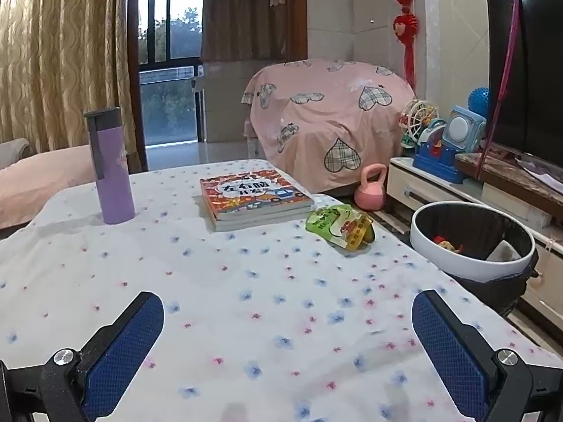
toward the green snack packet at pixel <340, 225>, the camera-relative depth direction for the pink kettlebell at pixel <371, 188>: closer
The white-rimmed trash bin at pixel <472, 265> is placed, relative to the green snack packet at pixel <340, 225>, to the right in this shot.
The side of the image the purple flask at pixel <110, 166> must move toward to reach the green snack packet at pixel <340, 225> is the right.
